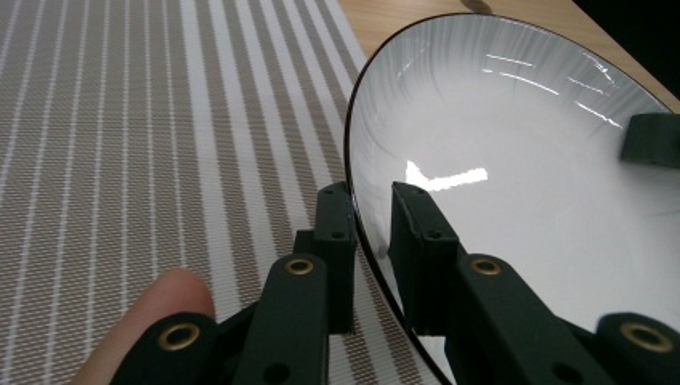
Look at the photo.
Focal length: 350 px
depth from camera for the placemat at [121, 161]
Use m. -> around 0.191 m
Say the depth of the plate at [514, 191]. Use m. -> around 0.166 m
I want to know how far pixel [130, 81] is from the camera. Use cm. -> around 22.2 cm
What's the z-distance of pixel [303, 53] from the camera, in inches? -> around 11.5 in
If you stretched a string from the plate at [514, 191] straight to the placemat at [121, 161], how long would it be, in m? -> around 0.206 m
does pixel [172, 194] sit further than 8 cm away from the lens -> yes
